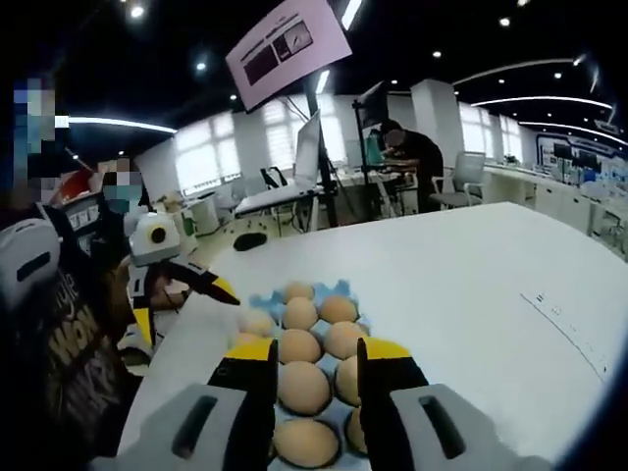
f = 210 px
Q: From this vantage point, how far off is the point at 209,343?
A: Roughly 238 millimeters from the viewpoint.
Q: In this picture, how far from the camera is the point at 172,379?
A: Somewhere near 172 millimeters.
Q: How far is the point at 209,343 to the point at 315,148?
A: I get 580 millimeters.
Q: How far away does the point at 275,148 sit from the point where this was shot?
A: About 3954 millimeters.
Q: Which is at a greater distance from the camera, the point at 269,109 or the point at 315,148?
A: Farther: the point at 269,109
